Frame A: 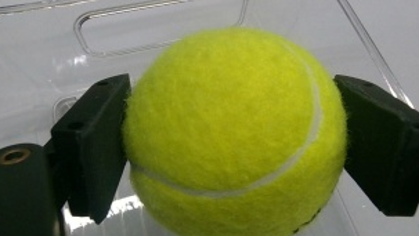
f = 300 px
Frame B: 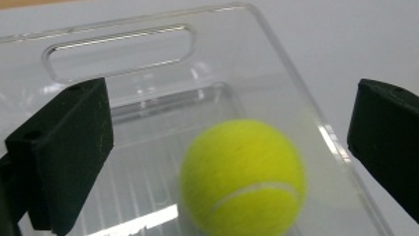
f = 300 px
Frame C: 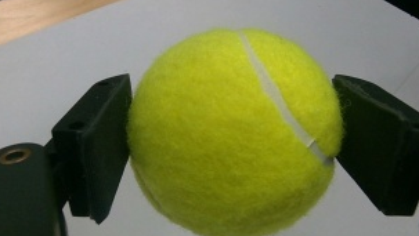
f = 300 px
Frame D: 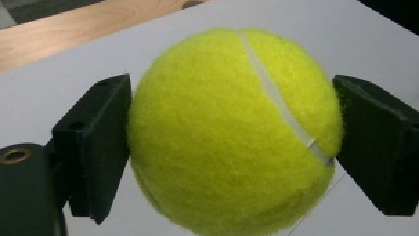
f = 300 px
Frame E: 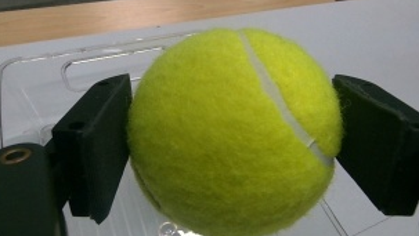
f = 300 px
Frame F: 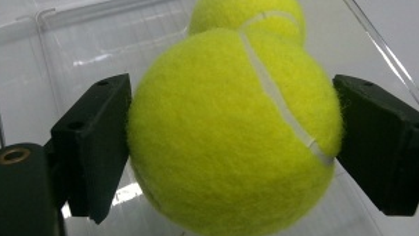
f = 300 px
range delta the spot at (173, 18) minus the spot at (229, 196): 14 cm
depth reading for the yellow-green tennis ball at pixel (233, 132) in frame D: 8 cm
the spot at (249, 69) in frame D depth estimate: 8 cm
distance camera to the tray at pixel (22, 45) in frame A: 14 cm
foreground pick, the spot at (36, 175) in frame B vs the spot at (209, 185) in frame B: the spot at (36, 175) in frame B
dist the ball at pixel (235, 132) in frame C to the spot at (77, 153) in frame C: 4 cm
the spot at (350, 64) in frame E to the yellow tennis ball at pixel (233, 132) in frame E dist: 35 cm
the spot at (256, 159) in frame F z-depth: 8 cm
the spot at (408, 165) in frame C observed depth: 8 cm
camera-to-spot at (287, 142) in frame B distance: 15 cm
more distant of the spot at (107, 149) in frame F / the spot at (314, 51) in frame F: the spot at (314, 51) in frame F
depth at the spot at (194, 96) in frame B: 23 cm
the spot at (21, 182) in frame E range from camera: 6 cm
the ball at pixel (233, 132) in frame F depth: 8 cm
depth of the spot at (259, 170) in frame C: 8 cm
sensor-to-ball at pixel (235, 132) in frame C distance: 8 cm
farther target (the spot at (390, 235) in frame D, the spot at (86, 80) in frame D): the spot at (86, 80) in frame D
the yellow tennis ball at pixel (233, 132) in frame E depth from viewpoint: 8 cm
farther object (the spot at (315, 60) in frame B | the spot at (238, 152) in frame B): the spot at (315, 60) in frame B
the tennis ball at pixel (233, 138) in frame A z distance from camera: 7 cm
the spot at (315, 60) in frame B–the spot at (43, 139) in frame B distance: 24 cm
